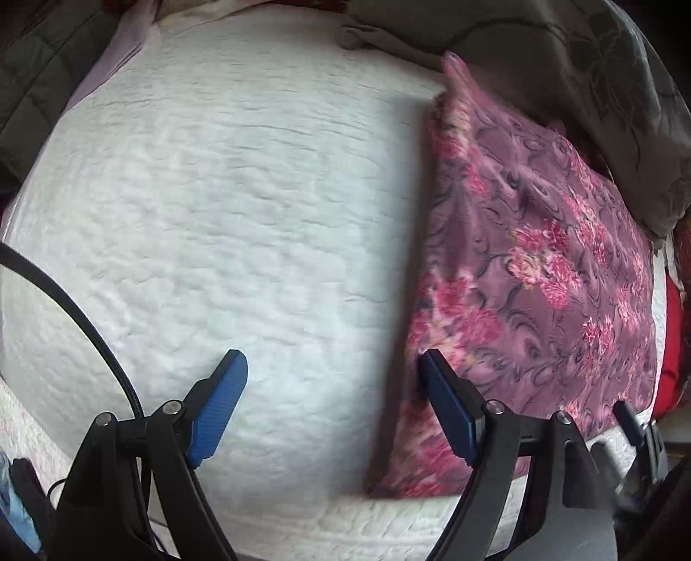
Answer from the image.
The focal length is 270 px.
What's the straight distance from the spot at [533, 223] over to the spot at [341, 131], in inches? Estimated: 5.4 in.
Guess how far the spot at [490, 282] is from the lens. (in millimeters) 124 mm from the camera.
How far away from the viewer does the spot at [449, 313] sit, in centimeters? That's 11.8 cm.
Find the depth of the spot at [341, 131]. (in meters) 0.138 m or so.
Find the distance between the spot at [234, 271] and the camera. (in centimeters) About 11.7 cm.
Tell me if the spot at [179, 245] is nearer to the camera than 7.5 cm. No.
